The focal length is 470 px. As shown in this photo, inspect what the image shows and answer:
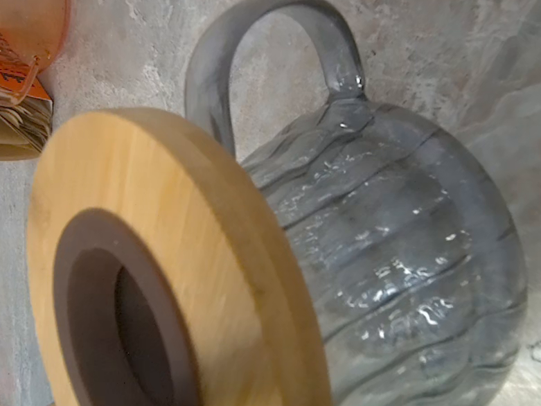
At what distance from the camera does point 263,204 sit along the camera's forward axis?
0.074 meters

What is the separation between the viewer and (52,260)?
0.388 ft

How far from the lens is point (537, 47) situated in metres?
0.134

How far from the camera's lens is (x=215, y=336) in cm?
7.6

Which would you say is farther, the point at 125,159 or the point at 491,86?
the point at 491,86

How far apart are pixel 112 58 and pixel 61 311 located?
0.210 m

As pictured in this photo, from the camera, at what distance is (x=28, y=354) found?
480mm

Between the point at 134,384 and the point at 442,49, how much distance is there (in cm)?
13.2

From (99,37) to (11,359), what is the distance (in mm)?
379

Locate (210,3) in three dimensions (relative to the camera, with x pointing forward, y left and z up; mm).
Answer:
(224, 29, 92)

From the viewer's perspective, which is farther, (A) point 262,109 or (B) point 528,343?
(A) point 262,109

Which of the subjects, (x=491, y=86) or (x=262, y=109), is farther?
(x=262, y=109)

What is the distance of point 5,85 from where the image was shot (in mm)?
298

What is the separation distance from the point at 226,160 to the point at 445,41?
0.109 metres

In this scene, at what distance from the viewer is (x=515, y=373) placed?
0.155 meters

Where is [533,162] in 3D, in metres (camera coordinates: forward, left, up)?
(0.140, -0.080, 0.012)

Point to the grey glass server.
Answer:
(393, 279)

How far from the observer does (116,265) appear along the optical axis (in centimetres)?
10.7
